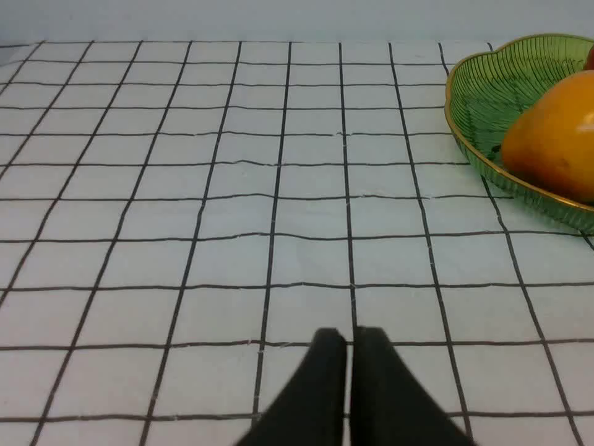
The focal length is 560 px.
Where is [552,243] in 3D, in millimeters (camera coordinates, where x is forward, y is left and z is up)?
(335, -157, -13)

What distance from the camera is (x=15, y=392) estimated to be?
27.3 cm

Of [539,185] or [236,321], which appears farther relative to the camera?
[539,185]

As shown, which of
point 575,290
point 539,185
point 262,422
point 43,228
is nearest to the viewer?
point 262,422

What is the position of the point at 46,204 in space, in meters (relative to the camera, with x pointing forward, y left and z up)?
(0.377, 0.161, 0.012)

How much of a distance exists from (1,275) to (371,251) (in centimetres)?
21.1

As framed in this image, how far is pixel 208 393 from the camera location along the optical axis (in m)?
0.267

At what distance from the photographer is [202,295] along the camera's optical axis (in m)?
0.313

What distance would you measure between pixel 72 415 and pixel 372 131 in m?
0.285

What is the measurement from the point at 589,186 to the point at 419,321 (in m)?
0.132

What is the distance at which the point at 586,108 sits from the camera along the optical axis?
11.98 inches

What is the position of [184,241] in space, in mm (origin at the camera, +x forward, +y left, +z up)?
(347, 68, -11)

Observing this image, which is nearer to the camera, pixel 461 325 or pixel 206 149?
pixel 461 325

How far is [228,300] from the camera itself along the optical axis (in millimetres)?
310

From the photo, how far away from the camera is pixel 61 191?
38.7 centimetres

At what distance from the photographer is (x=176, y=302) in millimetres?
310

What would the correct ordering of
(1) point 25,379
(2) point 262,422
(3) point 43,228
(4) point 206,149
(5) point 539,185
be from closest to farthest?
(2) point 262,422 → (1) point 25,379 → (5) point 539,185 → (3) point 43,228 → (4) point 206,149

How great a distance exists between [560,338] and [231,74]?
0.358 meters

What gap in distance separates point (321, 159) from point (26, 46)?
0.336 m

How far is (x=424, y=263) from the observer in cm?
32.6

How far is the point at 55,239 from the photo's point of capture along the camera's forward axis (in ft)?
1.154

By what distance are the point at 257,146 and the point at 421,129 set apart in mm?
130

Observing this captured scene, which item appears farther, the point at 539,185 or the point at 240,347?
the point at 539,185
